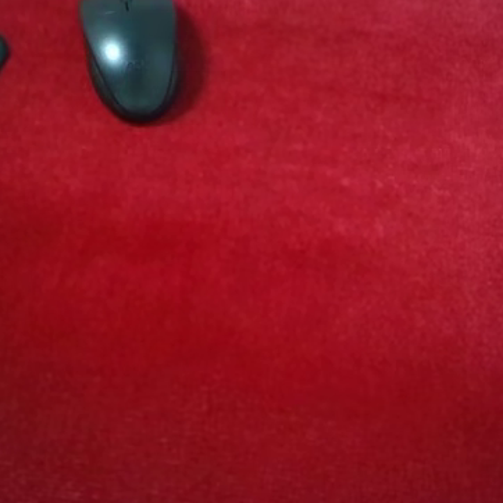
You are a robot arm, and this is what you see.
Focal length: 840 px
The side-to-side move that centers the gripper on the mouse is 7 cm left.
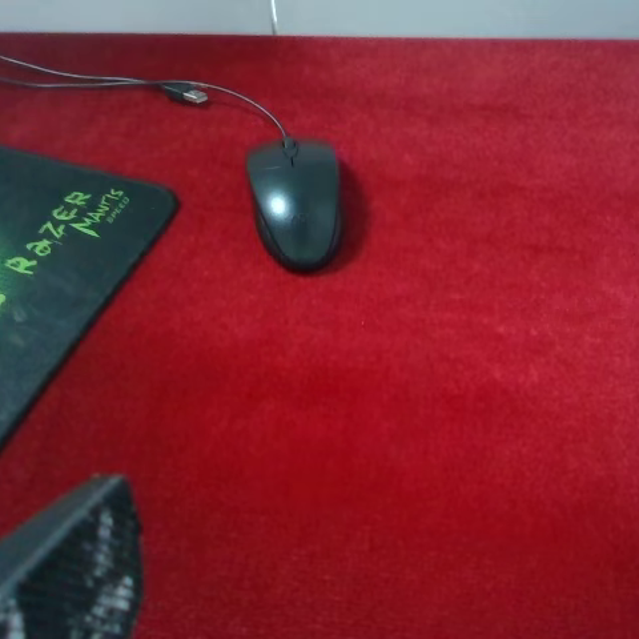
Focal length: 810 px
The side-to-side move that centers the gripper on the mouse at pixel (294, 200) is 7 cm left.
